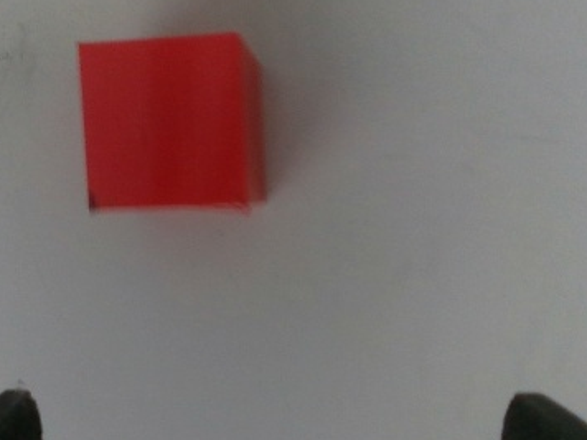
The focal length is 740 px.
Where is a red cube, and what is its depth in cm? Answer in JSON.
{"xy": [172, 114], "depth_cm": 21.0}
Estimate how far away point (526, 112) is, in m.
0.248
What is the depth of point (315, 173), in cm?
25.8
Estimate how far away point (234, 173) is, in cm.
21.0
